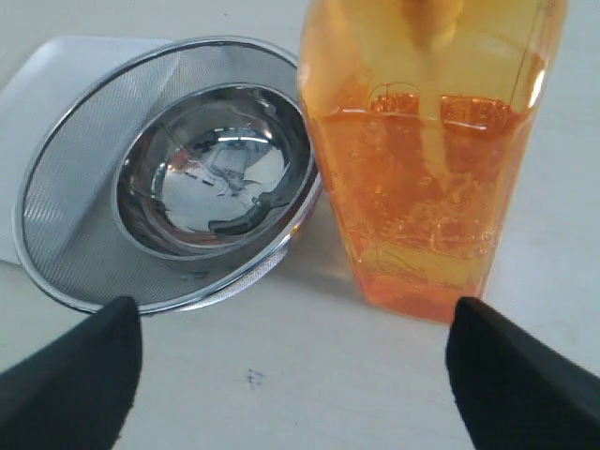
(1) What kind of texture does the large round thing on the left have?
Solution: A fine wire mesh
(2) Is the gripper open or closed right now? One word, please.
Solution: Open
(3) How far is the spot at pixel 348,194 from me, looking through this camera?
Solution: 181mm.
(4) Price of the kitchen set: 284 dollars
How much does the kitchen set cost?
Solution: The kitchen set costs 284 dollars.
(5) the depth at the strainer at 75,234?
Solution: 352mm.
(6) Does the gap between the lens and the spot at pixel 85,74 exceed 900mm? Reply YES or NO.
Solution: NO.
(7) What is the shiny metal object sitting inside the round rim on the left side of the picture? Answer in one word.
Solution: Bowl
